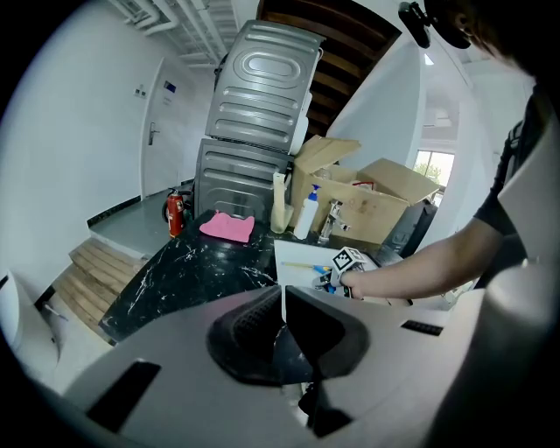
Q: From the surface at (264, 132), how far is the surface at (334, 258)? Reply in plain English.
A: The surface at (334, 258) lies at a distance from the surface at (264, 132) of about 66.1 cm.
Q: Is the camera closer to the surface at (213, 255) than to the surface at (208, 277)? True or false?
A: false
Q: Does the surface at (358, 212) appear closer to the camera than the surface at (220, 308) in this picture? True or false?
A: false
Q: What's the z-distance of the surface at (334, 258) from the camera? Reply in plain English.
A: In camera coordinates, the surface at (334, 258) has a depth of 39.8 cm.
Q: Give me the depth of the surface at (264, 132). Reply in plain English.
A: The surface at (264, 132) sits 59.7 cm from the camera.
Q: Could you check if the surface at (325, 147) is closer to the camera than 200 cm? True or false?
A: true
